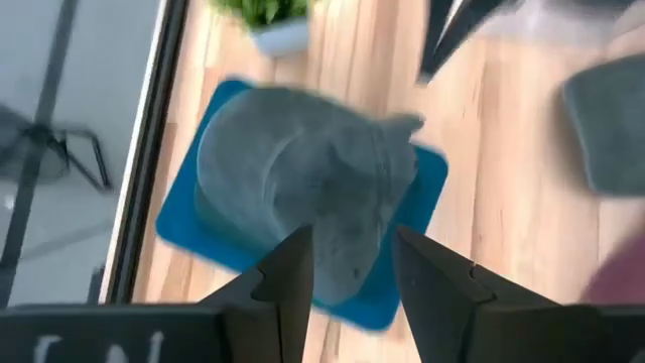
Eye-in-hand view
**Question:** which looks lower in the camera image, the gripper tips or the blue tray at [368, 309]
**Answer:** the blue tray at [368, 309]

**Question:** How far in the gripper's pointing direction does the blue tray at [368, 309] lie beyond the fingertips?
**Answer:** 0.155 meters

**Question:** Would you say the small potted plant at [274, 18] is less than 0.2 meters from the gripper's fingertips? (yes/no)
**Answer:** no

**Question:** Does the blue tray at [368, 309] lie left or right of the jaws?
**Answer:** right

